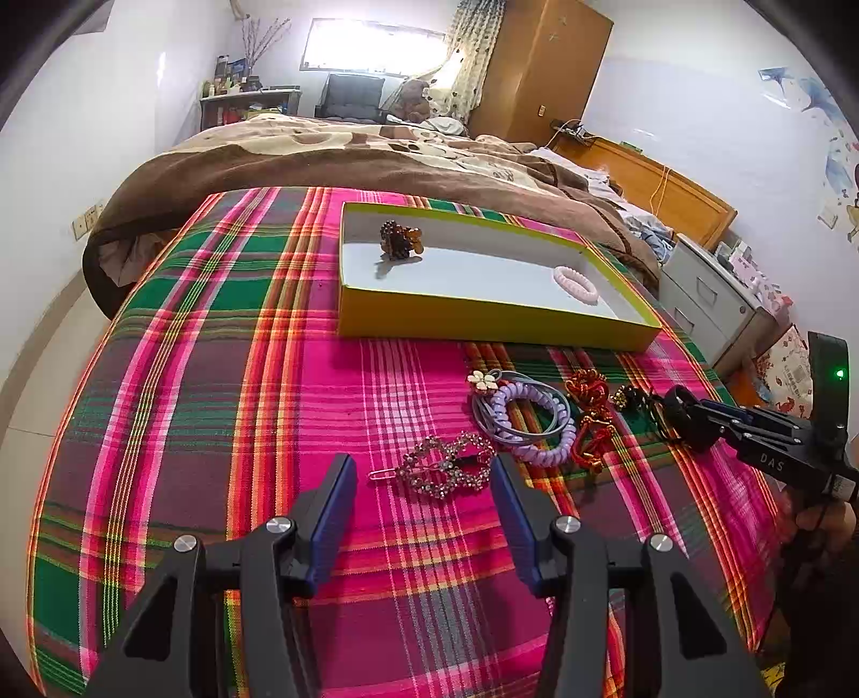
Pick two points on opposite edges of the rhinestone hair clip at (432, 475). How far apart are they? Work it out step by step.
Actual size: about 2.8 cm
Opposite edges: (428, 436), (435, 498)
Size in the image = sqrt((435 - 428)^2 + (498 - 436)^2) = 62 px
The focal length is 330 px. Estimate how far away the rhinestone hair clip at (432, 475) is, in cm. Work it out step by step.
Distance = focal length * actual size / size in the image = 330 * 2.8 / 62 = 14.9 cm
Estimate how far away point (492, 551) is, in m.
0.124
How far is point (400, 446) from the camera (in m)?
0.150
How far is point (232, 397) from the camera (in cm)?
14.3
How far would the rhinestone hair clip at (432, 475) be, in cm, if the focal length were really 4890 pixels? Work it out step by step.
Distance = focal length * actual size / size in the image = 4890 * 2.8 / 62 = 220.8 cm
